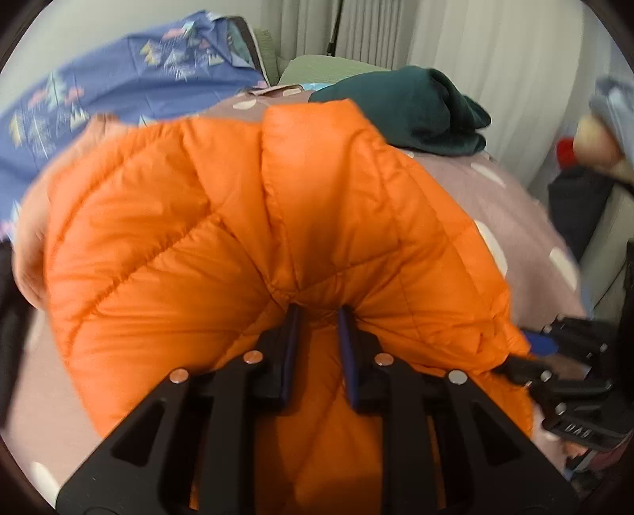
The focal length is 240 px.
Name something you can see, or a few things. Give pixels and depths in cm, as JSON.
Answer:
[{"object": "orange puffer jacket", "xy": [221, 237], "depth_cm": 10.7}, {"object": "pink bedspread", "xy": [526, 221], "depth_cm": 23.0}]

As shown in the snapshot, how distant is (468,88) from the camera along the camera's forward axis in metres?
0.640

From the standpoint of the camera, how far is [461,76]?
2.045ft

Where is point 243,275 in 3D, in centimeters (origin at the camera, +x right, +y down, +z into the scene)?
(-3.2, 0.9, 10.3)

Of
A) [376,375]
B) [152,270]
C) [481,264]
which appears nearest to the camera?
[376,375]

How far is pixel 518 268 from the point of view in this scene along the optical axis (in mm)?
182

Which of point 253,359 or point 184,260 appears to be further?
point 184,260

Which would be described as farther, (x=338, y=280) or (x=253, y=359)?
(x=338, y=280)

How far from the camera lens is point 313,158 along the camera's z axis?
106mm

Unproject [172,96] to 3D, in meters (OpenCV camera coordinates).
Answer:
(-0.523, -0.573, 0.635)

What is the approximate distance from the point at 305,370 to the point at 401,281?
0.183ft

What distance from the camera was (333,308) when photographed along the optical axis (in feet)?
0.366

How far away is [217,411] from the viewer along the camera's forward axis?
0.165ft

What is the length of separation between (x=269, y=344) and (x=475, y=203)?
0.257 meters

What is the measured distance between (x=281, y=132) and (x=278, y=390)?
0.112m

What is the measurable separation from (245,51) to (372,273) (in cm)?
116.0

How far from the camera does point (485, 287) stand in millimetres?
109

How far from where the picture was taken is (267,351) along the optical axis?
8.0 cm
